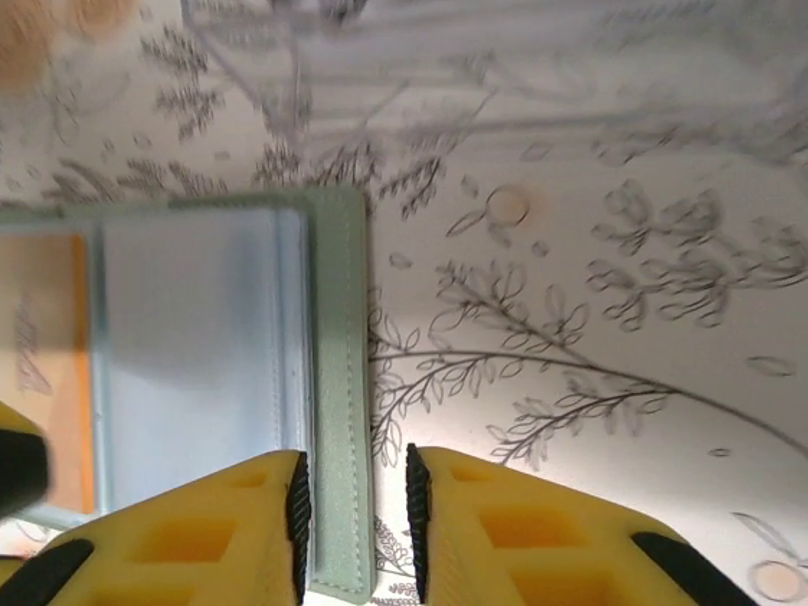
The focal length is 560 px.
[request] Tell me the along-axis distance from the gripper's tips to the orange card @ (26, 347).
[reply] 0.088 m.
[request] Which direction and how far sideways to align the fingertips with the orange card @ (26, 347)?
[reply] 0.109 m to the left.
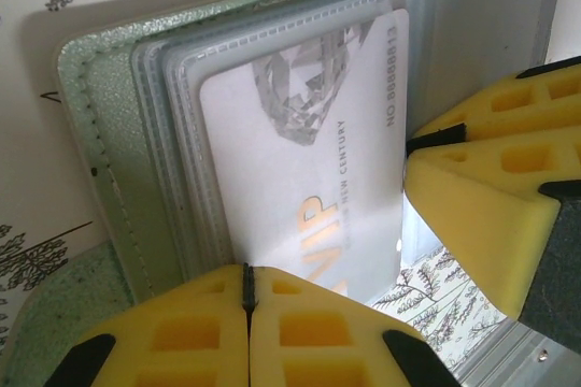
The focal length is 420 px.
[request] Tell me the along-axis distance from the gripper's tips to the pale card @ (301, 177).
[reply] 0.010 m.
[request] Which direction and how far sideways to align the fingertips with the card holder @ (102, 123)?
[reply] 0.025 m to the left.
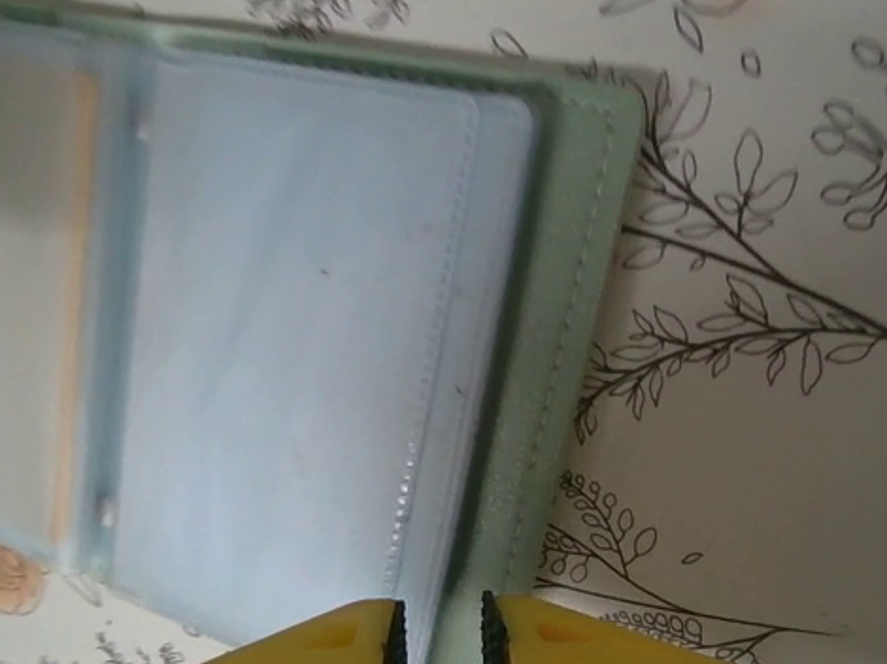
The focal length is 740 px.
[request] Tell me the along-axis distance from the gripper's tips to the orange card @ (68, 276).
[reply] 0.059 m.
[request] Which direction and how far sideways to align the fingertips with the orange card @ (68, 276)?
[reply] 0.068 m to the left.
